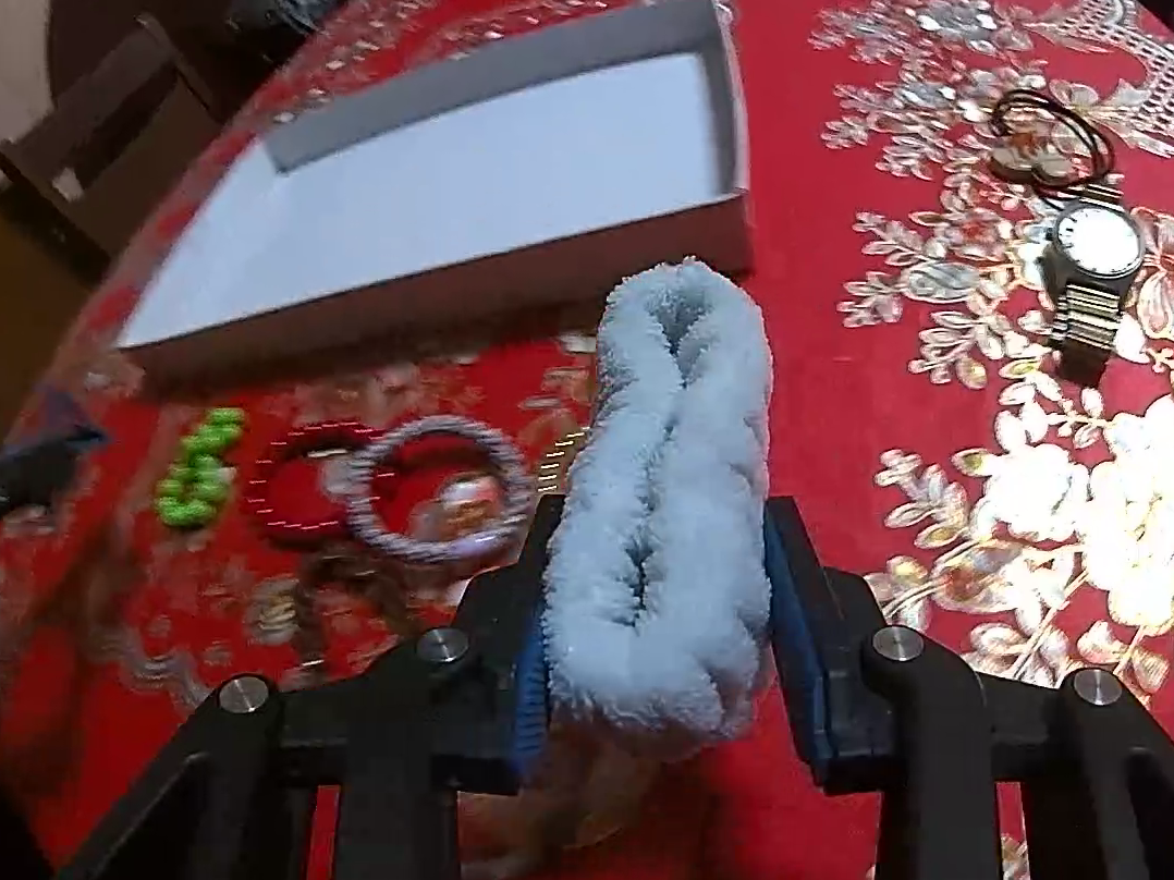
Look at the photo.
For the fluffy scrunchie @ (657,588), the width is 3.0 cm.
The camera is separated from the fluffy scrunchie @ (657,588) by 9.0 cm.
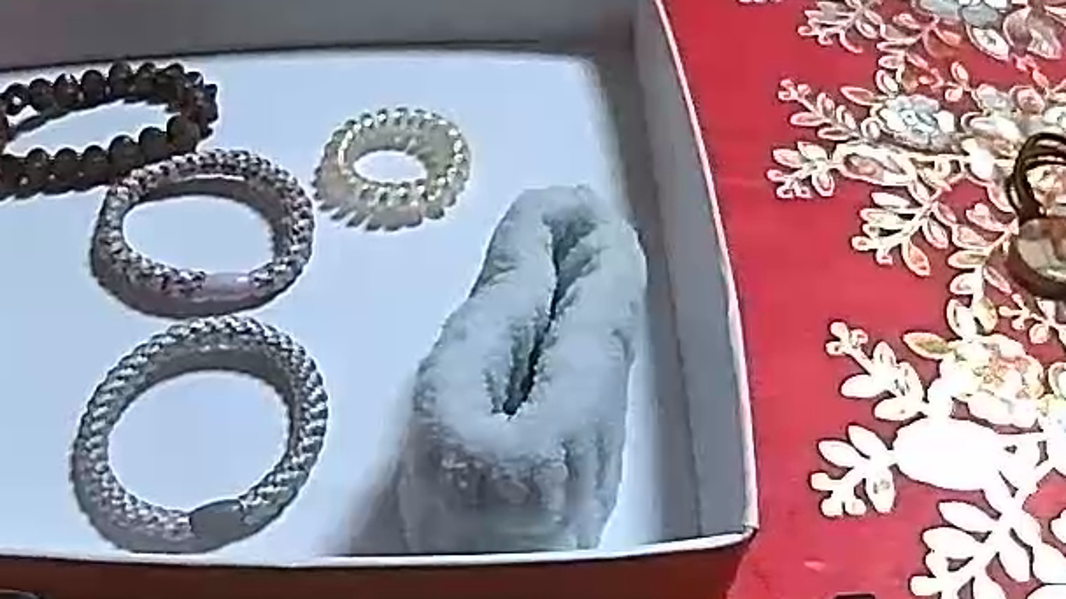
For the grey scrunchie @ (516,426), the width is 3.8 cm.
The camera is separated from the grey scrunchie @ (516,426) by 19.0 cm.
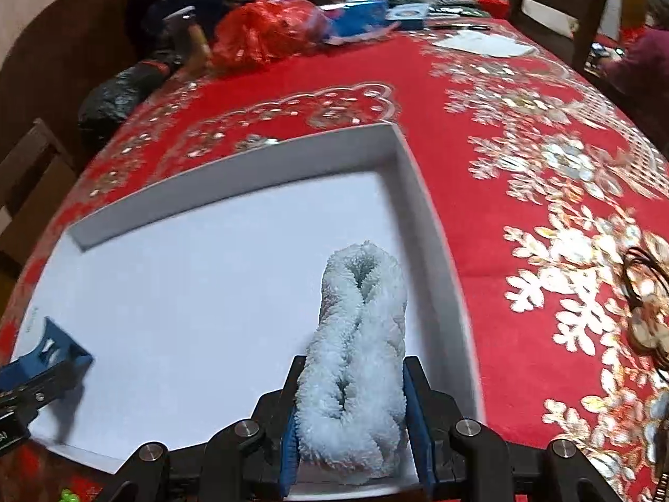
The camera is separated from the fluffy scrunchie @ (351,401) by 9.0 cm.
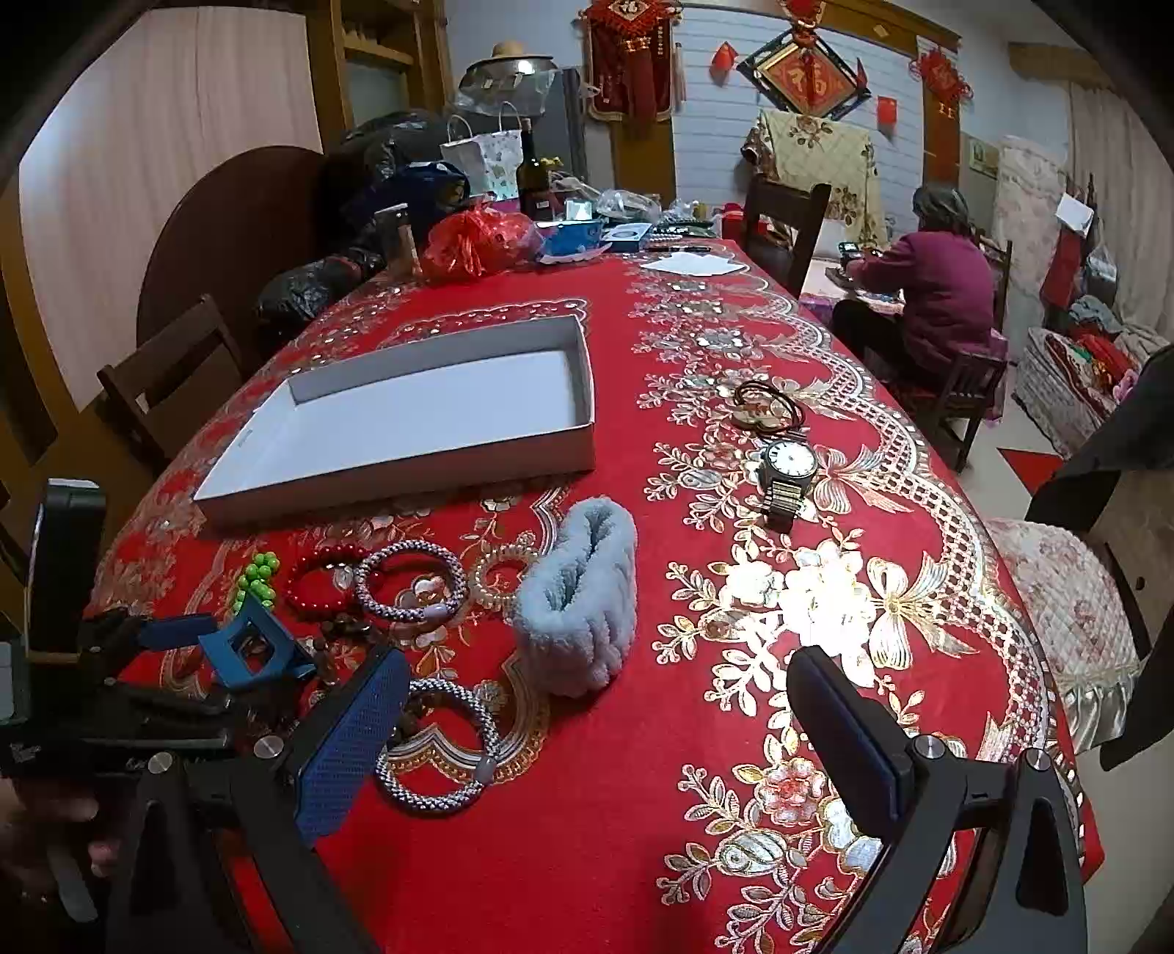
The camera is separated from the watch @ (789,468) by 25.6 cm.
